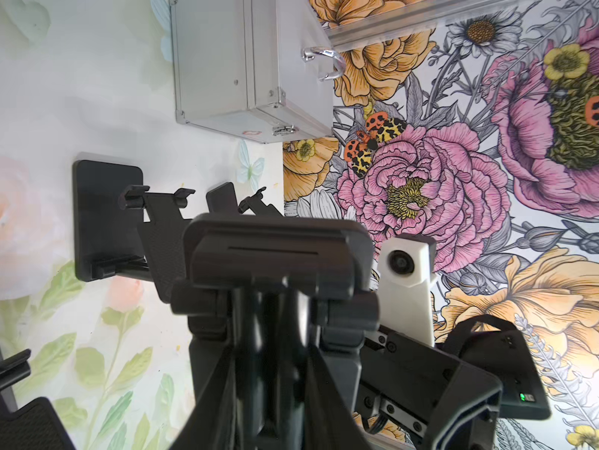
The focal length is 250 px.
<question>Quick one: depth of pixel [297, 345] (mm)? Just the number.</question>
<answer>84</answer>
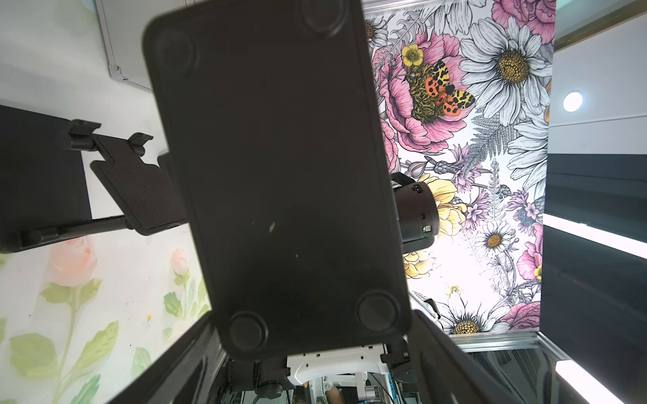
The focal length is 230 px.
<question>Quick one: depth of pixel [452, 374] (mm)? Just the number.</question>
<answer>71</answer>
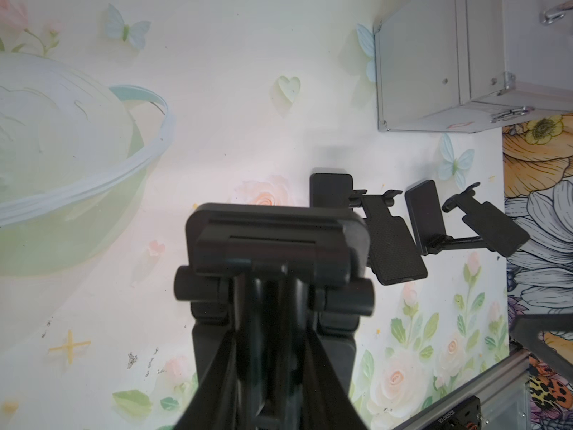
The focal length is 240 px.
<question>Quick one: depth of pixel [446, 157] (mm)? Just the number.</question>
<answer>478</answer>
